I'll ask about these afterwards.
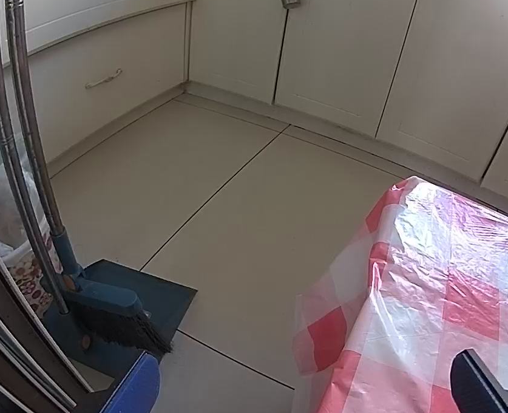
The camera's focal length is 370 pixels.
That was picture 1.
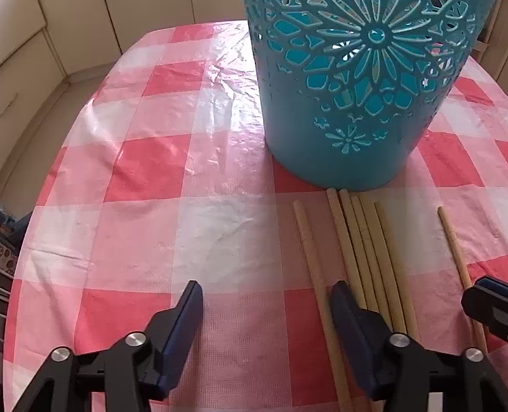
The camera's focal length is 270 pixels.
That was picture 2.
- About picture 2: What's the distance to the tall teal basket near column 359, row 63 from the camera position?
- 8.0 centimetres
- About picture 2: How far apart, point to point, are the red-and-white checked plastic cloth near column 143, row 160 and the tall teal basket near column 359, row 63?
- 14.6 centimetres
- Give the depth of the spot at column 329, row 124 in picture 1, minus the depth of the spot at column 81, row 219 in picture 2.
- 105.8 centimetres
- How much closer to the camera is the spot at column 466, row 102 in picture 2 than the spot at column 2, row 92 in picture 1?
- 6.8 centimetres
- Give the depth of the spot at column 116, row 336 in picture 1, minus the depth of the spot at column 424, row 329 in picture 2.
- 40.6 centimetres
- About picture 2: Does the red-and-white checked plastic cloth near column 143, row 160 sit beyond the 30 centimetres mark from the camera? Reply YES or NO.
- NO
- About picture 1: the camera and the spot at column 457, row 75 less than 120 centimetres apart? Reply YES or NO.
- YES
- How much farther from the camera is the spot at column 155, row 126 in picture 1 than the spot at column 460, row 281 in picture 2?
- 112.6 centimetres
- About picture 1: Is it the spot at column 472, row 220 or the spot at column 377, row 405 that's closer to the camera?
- the spot at column 377, row 405
